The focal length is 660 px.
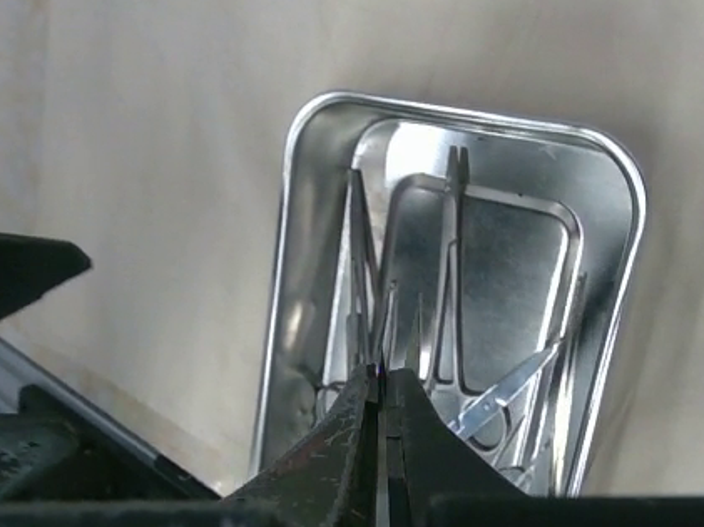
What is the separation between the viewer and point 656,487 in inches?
10.18

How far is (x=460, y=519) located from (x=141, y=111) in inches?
16.57

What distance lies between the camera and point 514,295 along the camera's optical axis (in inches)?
11.31

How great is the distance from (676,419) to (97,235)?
37.5cm

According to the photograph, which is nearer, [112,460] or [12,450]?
[12,450]

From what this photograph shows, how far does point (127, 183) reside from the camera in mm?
433

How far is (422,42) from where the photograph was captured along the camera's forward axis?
0.30m

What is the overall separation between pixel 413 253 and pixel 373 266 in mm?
24

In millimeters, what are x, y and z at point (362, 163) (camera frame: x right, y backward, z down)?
(5, -327, -49)

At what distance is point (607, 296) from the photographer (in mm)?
263

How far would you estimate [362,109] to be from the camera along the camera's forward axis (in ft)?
0.95

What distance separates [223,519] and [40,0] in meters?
0.52

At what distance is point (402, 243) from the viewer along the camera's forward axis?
0.32 meters

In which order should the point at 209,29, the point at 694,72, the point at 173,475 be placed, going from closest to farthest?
the point at 694,72
the point at 209,29
the point at 173,475

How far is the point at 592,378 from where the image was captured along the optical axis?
259 millimetres

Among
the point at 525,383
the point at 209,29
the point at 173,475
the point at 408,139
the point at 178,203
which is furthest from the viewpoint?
the point at 173,475

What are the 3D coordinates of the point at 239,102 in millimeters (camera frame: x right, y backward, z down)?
(-61, -369, -88)

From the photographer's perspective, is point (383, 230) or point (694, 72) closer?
point (694, 72)

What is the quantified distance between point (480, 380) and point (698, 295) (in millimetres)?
103

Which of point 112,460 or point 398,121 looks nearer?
point 398,121

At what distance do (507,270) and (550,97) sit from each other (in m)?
0.08

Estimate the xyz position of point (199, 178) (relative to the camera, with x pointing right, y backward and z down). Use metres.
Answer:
(-0.088, -0.394, -0.050)

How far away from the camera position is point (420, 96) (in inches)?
11.96
